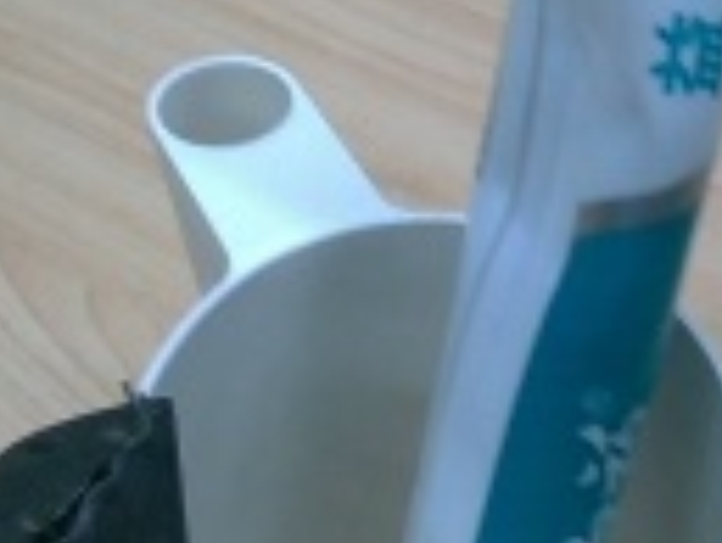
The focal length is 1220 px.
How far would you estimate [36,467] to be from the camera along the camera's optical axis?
0.09m

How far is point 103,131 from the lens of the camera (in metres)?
0.34

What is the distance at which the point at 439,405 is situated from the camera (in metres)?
0.15

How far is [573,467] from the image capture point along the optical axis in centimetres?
13.9

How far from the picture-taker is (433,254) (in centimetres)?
16.9

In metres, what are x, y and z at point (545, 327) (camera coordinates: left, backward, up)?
(-0.021, -0.134, -0.006)

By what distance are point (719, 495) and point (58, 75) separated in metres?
0.26

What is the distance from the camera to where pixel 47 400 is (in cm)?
27.6

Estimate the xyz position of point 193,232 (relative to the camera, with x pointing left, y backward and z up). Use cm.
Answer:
(2.3, -18.2, 0.5)

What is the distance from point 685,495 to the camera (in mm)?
157

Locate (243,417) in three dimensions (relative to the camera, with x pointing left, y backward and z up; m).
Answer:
(0.016, -0.174, -0.021)

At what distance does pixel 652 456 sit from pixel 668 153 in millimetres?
59

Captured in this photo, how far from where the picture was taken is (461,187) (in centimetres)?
31.2

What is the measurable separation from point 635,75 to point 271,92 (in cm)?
8.1

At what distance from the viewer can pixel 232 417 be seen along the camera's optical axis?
17.2cm
